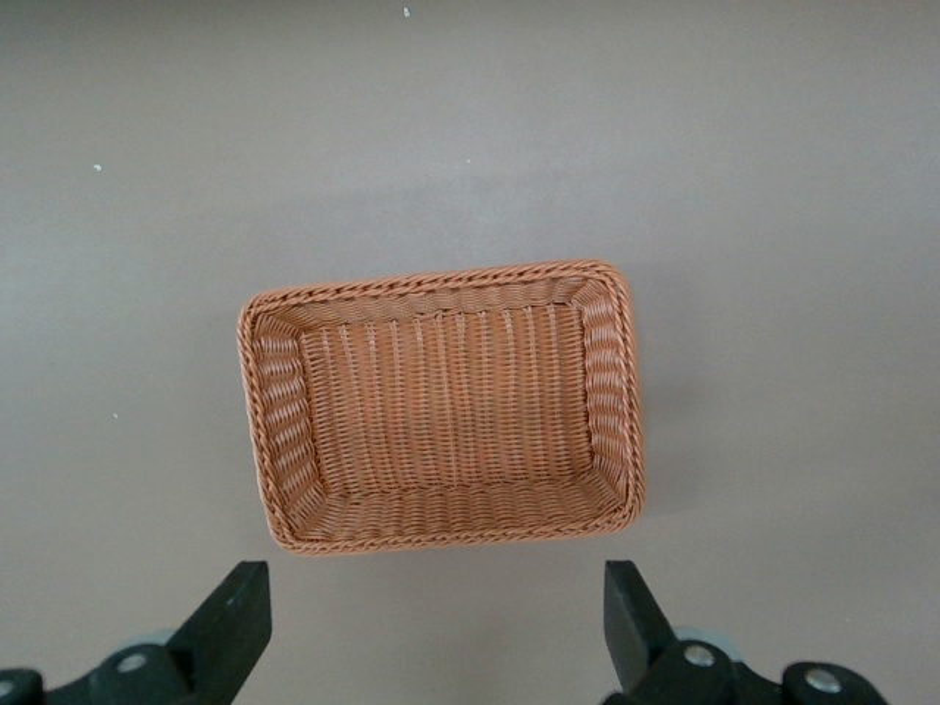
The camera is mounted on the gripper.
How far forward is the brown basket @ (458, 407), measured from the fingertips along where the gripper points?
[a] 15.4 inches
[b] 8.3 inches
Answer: a
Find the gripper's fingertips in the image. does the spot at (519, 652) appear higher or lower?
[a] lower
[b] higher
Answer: a
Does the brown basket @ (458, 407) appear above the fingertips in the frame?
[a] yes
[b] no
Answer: a
